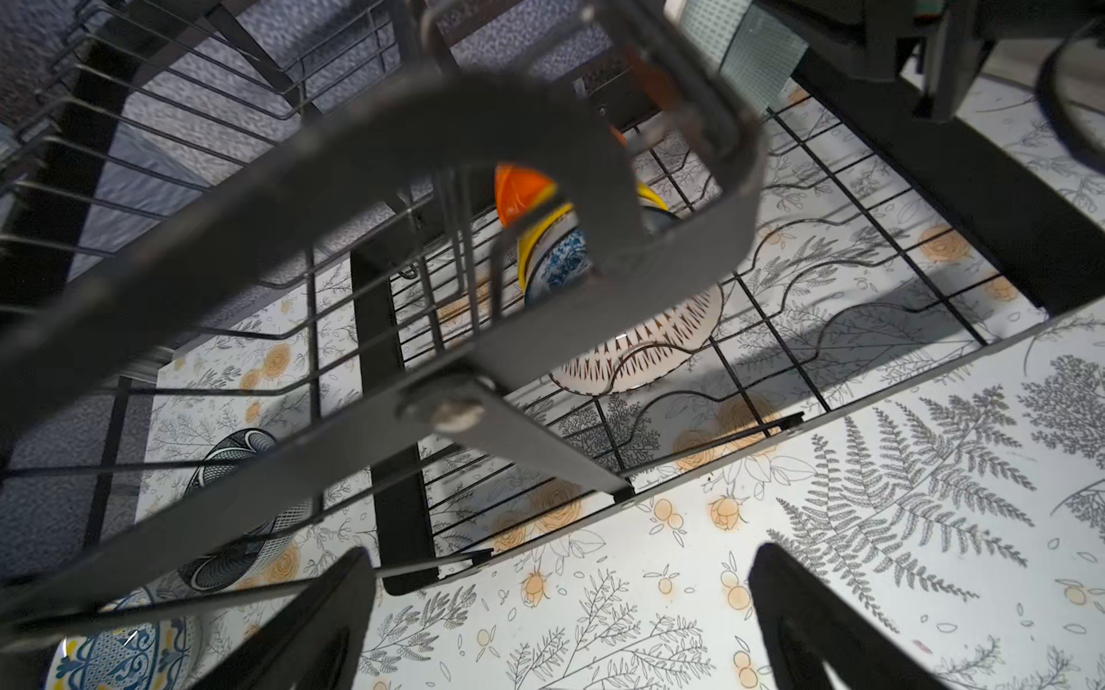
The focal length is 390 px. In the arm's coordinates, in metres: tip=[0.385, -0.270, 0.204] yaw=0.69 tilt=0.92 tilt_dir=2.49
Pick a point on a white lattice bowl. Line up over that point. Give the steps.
White lattice bowl: at (646, 352)
Spot straight below the gripper: (642, 538)
Offset right in the picture ≈ 0.015 m
Offset up in the picture ≈ 0.114 m
Picture right, in the arm's axes = (cos(yaw), sin(yaw)) = (cos(0.69), sin(0.69)) = (0.771, 0.637)
Picture up, in the arm's axes = (-sin(yaw), cos(yaw)) = (-0.637, 0.771)
Move = offset right · picture right + offset up · picture up = 0.015 · (0.771, 0.637) + 0.114 · (-0.637, 0.771) = (-0.061, 0.097) m
Goal = tip + move = (0.385, -0.270) + (-0.061, 0.097) = (0.324, -0.173) m
Distance to move = √((-0.061)² + 0.097²) = 0.115 m
Lined up already (within 0.02 m)? 0.115 ≥ 0.02, so no
